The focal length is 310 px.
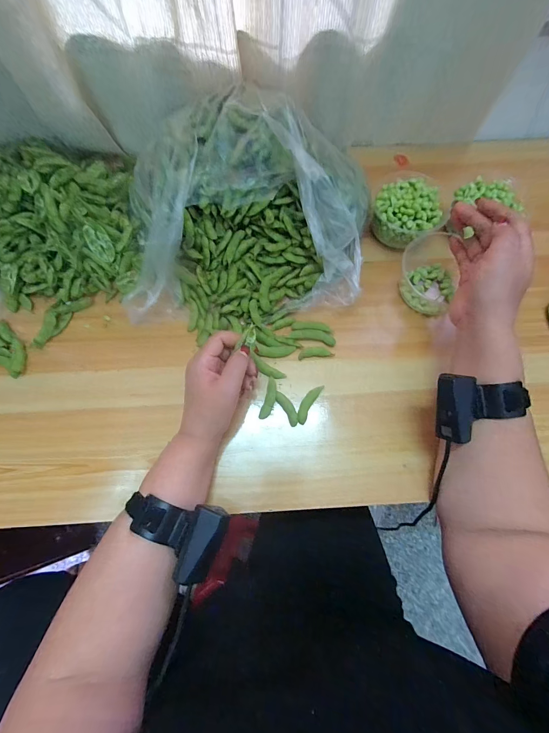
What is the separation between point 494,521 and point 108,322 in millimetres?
523

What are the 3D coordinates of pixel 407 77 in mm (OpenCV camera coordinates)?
(203, -443, 481)

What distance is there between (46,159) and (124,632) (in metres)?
0.60

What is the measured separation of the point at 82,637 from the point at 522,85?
0.90 meters

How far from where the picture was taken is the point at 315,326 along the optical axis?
1.435 ft

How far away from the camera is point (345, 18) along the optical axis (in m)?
0.42

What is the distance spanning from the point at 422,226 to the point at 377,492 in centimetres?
36.9

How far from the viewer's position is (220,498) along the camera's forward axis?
35.5 centimetres

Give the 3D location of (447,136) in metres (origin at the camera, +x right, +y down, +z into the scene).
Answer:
(0.312, -0.414, 0.565)

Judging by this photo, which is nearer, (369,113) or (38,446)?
(38,446)

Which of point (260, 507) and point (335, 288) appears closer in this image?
point (260, 507)

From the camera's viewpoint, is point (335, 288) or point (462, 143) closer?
point (335, 288)

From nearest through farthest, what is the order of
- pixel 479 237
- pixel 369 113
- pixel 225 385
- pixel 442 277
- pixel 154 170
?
pixel 225 385, pixel 479 237, pixel 154 170, pixel 442 277, pixel 369 113

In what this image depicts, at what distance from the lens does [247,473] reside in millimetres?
373

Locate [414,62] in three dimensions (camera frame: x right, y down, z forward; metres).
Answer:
(0.208, -0.449, 0.465)

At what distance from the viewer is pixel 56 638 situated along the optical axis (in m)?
0.25

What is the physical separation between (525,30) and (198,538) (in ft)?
2.45

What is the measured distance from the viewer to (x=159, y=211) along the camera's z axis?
39.9cm

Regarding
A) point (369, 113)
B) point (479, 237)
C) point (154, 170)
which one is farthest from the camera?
point (369, 113)

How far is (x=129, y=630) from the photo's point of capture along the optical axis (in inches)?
10.31

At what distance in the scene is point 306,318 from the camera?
0.44 metres

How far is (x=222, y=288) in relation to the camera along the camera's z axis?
44.7 centimetres

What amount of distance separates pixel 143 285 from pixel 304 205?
0.24 metres
